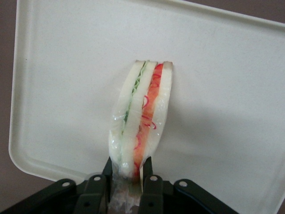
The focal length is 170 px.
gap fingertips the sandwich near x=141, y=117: 5 cm
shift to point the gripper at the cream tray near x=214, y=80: right: 10 cm, then up: 8 cm
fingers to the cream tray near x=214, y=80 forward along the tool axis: 6 cm
